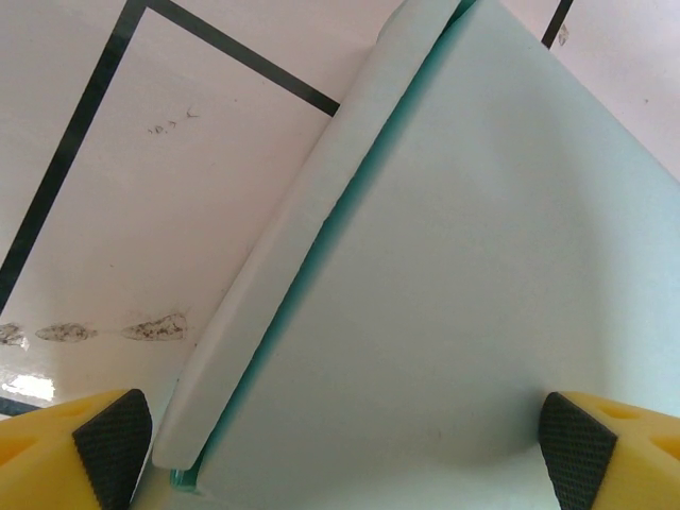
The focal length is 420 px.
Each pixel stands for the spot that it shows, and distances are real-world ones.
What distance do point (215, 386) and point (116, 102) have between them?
0.228 ft

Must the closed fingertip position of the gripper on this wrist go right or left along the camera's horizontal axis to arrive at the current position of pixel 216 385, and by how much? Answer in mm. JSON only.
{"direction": "left", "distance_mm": 22}

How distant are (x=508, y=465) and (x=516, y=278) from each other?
0.043 metres

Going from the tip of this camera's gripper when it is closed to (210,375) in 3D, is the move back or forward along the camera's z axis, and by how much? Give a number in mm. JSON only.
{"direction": "back", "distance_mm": 25}

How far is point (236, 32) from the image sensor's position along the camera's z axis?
101mm

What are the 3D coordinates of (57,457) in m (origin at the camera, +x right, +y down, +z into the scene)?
(-0.045, 0.032, 0.066)

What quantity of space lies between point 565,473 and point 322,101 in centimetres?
10.1

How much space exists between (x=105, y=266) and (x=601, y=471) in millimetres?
111

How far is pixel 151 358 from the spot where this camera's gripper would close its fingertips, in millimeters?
51

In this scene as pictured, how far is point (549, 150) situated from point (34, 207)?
113 mm

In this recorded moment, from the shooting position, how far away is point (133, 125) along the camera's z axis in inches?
3.83

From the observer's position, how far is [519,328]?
0.292ft

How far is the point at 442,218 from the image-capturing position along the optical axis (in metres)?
0.079

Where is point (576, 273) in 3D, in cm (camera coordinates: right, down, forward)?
(5.3, 0.4, 9.2)

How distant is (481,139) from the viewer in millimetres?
80

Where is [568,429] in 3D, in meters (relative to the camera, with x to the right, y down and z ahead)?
(0.046, 0.034, 0.083)

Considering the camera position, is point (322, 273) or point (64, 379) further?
point (64, 379)

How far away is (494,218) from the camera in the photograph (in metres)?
0.083

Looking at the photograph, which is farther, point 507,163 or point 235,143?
point 235,143

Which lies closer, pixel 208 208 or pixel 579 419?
pixel 579 419

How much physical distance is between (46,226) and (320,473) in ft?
0.266

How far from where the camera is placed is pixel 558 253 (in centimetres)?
9.0

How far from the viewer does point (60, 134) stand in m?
0.093

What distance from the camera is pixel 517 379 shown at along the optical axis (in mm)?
90

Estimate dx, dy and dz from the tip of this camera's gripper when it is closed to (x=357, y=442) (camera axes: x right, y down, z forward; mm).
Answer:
(2, 1, -13)
